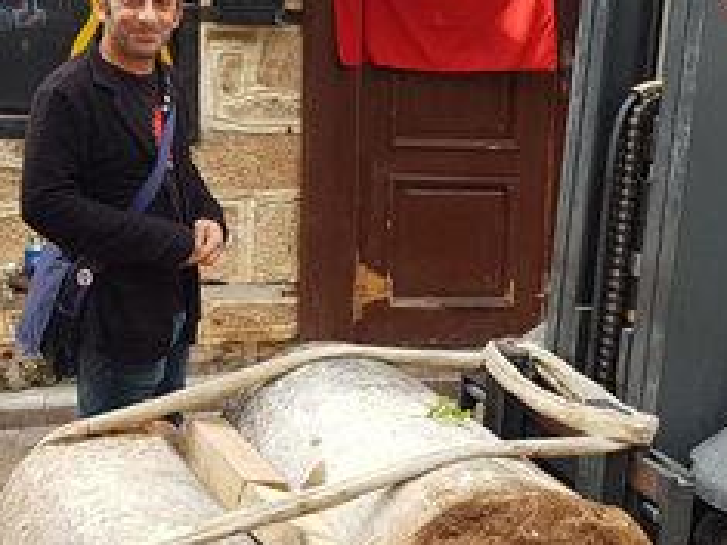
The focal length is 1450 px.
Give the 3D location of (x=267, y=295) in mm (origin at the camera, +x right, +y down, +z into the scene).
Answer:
(-445, 110, 7024)

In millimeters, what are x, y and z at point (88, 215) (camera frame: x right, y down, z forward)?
(-671, -142, 3718)

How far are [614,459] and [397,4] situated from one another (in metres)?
3.67

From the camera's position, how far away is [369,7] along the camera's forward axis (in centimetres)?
665

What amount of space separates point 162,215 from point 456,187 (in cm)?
325

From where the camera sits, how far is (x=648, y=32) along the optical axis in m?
3.79

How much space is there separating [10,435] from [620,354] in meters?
3.64

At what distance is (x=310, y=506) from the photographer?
2996mm

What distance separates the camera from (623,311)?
365 centimetres

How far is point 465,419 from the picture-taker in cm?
348

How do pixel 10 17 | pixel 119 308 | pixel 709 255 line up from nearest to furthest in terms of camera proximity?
pixel 709 255, pixel 119 308, pixel 10 17

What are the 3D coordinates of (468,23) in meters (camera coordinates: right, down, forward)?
(0.49, -1.15, 6.70)

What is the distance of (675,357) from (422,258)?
3.75m

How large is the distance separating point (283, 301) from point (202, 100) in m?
1.03

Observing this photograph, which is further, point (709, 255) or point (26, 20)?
point (26, 20)

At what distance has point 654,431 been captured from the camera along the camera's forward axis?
10.8 ft

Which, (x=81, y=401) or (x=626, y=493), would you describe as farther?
(x=81, y=401)

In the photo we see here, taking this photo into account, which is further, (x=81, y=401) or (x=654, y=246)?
(x=81, y=401)

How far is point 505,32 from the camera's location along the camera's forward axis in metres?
6.72

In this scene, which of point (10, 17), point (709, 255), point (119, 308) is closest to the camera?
point (709, 255)

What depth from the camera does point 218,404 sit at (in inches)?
157

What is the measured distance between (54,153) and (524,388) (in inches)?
50.8

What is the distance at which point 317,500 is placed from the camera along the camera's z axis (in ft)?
9.86
